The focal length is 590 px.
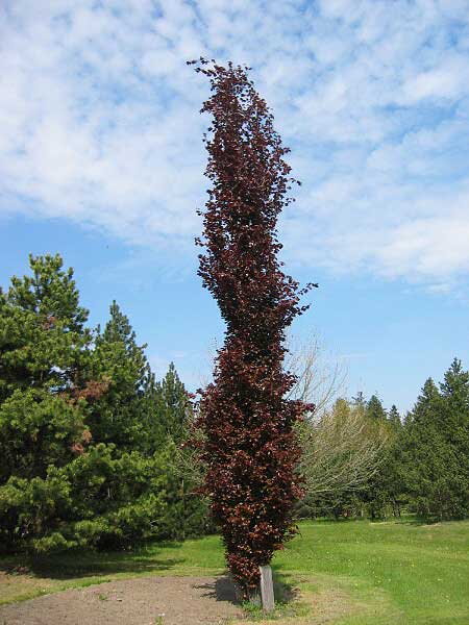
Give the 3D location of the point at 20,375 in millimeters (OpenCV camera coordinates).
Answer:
(-5152, 1517, 14078)

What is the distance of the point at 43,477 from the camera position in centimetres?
1359

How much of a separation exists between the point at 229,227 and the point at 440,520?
827 inches

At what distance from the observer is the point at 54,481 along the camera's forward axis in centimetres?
1198

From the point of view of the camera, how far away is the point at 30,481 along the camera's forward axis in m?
12.4

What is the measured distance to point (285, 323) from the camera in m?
9.67

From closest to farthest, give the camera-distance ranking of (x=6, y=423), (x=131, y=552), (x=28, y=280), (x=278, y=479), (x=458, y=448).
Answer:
(x=278, y=479) < (x=6, y=423) < (x=28, y=280) < (x=131, y=552) < (x=458, y=448)

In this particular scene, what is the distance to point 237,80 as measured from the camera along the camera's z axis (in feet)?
34.7

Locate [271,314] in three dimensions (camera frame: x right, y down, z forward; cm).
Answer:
(60, 3, 948)

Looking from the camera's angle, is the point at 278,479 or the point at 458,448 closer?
the point at 278,479

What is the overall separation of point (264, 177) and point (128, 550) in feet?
49.6

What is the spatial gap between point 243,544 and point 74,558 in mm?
10492

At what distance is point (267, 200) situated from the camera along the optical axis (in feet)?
33.4

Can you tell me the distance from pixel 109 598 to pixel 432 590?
5.72 m

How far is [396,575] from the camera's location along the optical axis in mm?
12164

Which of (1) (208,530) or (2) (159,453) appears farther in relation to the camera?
(1) (208,530)

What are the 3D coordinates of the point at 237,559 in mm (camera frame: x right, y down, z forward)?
(40, 3770, 8914)

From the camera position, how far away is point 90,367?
14.4 metres

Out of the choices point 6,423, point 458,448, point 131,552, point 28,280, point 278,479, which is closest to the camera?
point 278,479

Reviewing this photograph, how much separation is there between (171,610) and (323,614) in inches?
93.0

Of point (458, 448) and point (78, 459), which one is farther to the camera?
point (458, 448)

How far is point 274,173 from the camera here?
1023 centimetres

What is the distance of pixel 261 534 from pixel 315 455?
45.7 ft
